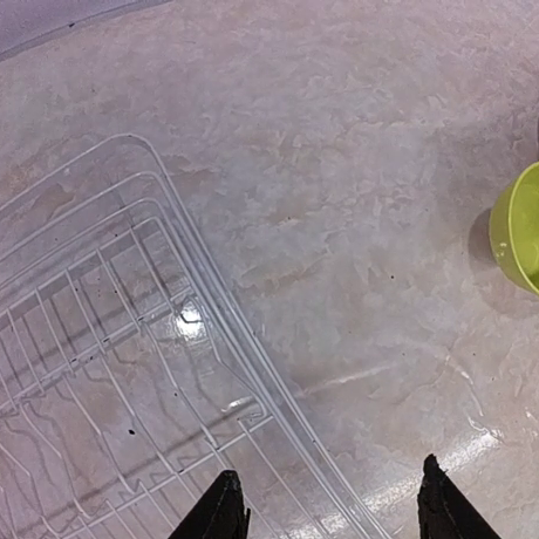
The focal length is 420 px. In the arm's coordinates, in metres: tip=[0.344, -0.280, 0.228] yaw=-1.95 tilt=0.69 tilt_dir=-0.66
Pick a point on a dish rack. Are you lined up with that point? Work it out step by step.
Dish rack: at (115, 380)
Spot straight below the gripper: (265, 407)
Error right in the image ≈ -0.117 m
Error up in the image ≈ 0.018 m
Image right, in the arm's axes = (cos(yaw), sin(yaw)) = (cos(-1.95), sin(-1.95)) = (-0.370, -0.929)
Image up, in the arm's axes = (-sin(yaw), cos(yaw)) = (0.929, -0.370)
Move = error right * image right + error up * image up = -0.117 * (-0.370, -0.929) + 0.018 * (0.929, -0.370) = (0.060, 0.102) m
Target = tip + move = (0.344, -0.280) + (0.060, 0.102) = (0.404, -0.178) m
Length of the move = sqrt(0.060^2 + 0.102^2) = 0.118 m
Lined up (within 0.02 m)? 0.118 >= 0.02, so no
